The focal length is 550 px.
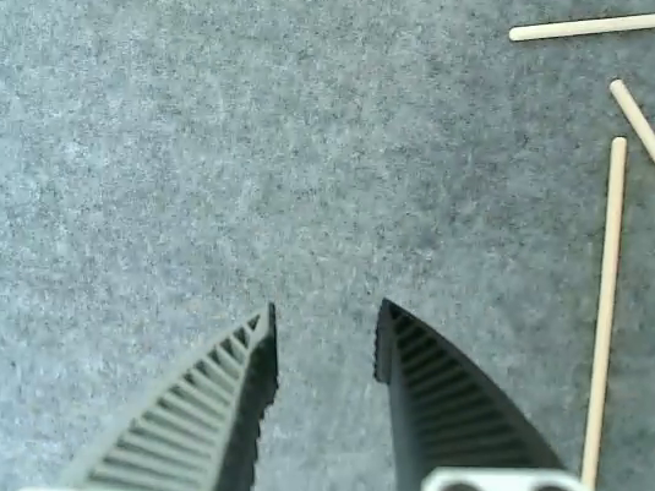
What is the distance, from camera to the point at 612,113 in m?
0.24

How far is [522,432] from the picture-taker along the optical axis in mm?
82

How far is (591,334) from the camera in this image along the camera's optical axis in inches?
9.67

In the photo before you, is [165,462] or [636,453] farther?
[636,453]

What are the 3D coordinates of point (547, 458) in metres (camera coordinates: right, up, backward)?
(0.030, -0.029, -0.077)

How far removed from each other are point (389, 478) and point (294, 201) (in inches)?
5.13

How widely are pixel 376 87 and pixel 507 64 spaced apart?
58 mm

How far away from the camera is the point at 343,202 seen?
0.24 metres

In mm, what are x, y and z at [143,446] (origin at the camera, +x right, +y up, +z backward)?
(-29, -31, -87)

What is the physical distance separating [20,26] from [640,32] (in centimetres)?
27.3

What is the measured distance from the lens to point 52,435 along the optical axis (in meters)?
0.25

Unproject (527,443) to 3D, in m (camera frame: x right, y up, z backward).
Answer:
(0.028, -0.028, -0.080)

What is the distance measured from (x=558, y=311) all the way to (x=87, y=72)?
0.23 m

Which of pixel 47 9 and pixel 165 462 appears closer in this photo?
pixel 165 462

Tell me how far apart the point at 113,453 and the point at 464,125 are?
0.20 metres

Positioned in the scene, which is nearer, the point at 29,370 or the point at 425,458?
the point at 425,458

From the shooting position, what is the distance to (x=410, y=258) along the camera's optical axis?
0.24 meters

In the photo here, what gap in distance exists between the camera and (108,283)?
24.9 cm

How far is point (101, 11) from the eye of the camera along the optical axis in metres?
0.24

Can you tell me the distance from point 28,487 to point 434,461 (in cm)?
24.5

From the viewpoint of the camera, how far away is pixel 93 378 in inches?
9.88
